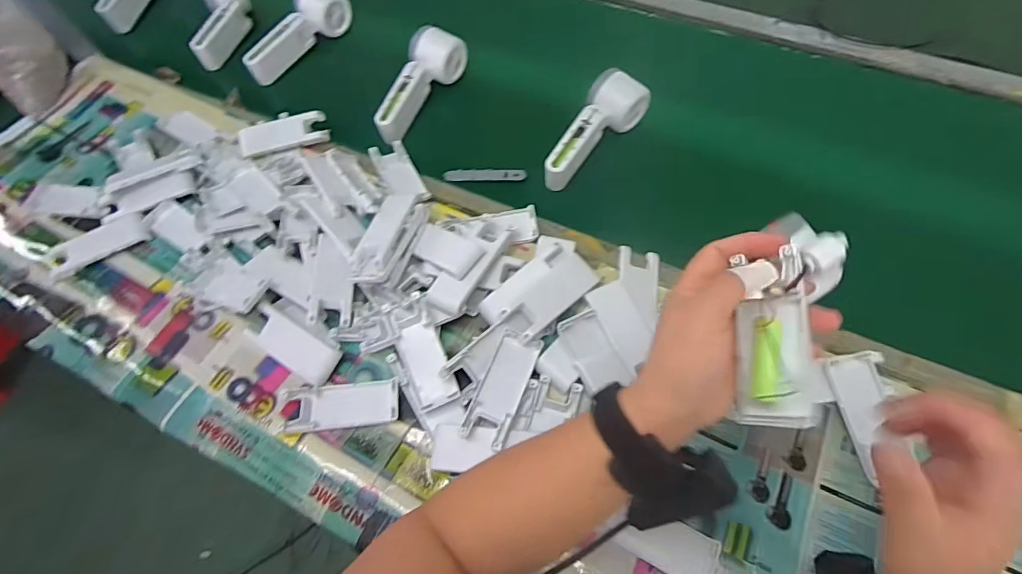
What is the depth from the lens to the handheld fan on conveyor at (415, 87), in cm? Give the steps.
Edges: (445, 30), (390, 144)
Physical size parallel to the image plane ≈ 15.9 cm
Apparent size = sqrt((445 - 390)^2 + (144 - 30)^2) = 127 px
Focal length ≈ 490 px
Distance = focal length * physical size / apparent size = 490 * 15.9 / 127 = 61.3 cm
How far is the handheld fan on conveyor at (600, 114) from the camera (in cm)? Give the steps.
Edges: (629, 74), (551, 191)
Physical size parallel to the image plane ≈ 16.4 cm
Apparent size = sqrt((629 - 551)^2 + (191 - 74)^2) = 141 px
Distance = focal length * physical size / apparent size = 490 * 16.4 / 141 = 57.0 cm
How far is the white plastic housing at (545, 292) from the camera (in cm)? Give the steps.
Edges: (490, 325), (573, 243)
Physical size parallel to the image plane ≈ 11.2 cm
Apparent size = sqrt((573 - 490)^2 + (325 - 243)^2) = 117 px
Distance = focal length * physical size / apparent size = 490 * 11.2 / 117 = 46.9 cm
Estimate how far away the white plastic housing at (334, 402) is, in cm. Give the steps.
Edges: (286, 422), (398, 410)
Physical size parallel to the image plane ≈ 10.2 cm
Apparent size = sqrt((398 - 286)^2 + (422 - 410)^2) = 113 px
Distance = focal length * physical size / apparent size = 490 * 10.2 / 113 = 44.2 cm
